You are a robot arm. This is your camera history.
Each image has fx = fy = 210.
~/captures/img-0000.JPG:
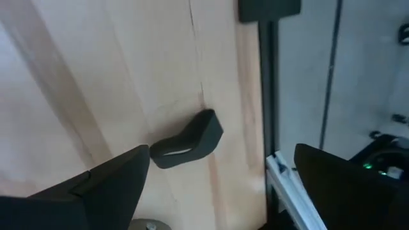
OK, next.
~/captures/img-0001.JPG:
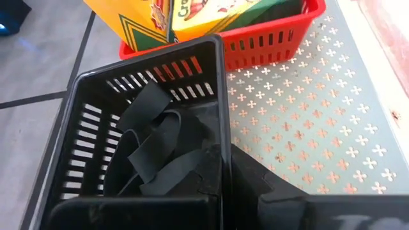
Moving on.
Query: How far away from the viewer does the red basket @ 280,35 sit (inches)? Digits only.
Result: 5.9
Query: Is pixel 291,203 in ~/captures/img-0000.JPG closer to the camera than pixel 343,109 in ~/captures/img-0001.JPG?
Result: no
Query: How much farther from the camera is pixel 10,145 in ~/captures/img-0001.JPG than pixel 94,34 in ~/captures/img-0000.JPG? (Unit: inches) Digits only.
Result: 53.9
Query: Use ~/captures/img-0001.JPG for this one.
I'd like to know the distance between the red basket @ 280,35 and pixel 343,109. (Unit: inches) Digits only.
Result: 2.8
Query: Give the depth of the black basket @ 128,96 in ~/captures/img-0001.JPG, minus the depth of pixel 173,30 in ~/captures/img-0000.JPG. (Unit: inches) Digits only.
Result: 1.6
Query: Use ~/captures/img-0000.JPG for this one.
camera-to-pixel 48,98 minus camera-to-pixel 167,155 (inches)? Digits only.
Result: -1.4
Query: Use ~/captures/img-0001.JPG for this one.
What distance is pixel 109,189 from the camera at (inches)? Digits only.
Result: 5.7
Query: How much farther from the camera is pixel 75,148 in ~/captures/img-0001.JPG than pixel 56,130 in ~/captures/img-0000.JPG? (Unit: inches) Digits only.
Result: 1.0
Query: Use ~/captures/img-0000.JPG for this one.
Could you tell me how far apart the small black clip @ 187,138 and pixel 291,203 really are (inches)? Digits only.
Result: 5.7
